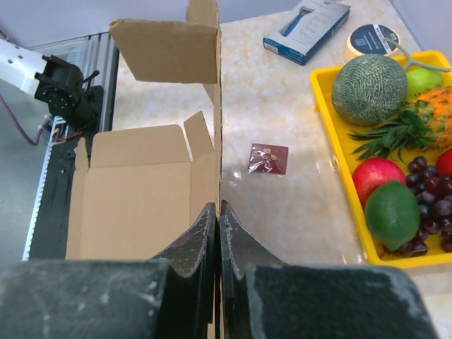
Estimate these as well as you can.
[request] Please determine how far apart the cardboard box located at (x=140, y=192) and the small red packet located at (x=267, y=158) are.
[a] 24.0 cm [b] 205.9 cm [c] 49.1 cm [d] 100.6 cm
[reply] [a]
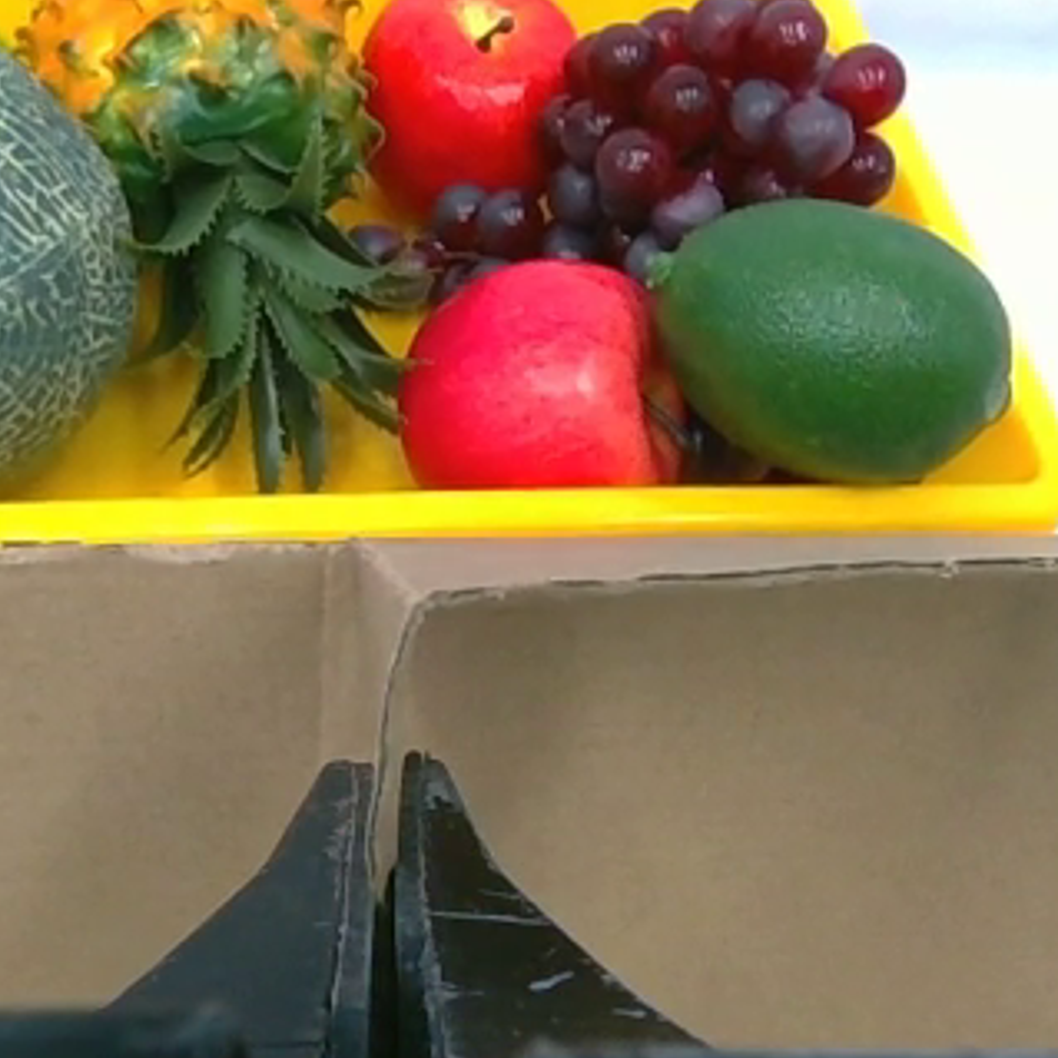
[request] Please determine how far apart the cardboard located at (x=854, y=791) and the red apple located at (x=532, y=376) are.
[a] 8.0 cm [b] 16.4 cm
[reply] [b]
